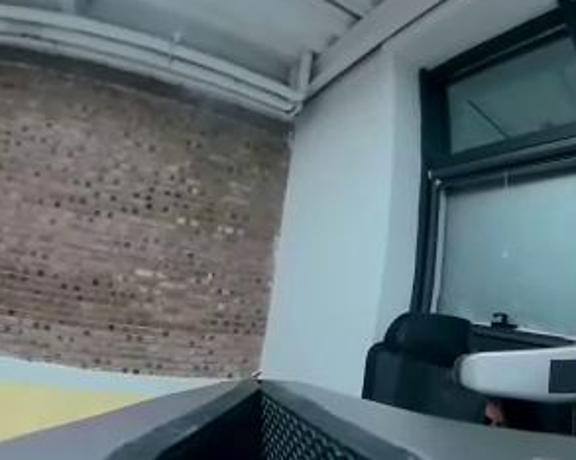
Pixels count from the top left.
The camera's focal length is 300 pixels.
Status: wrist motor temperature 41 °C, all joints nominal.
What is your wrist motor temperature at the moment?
My wrist motor temperature is 41 °C.
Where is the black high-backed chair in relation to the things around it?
The black chair is in front of the window, on the right.
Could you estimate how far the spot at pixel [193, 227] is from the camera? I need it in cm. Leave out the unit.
203
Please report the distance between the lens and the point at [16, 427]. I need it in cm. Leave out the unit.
46
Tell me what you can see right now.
I see a room with a brick wall, white pipes near the ceiling, a dark-framed window, a black chair, and grey surfaces with dark mesh close to the camera.
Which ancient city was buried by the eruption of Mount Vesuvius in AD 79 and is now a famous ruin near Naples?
The city was Pompeii.
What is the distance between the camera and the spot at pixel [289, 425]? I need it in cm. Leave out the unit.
9
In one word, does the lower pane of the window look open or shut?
Shut
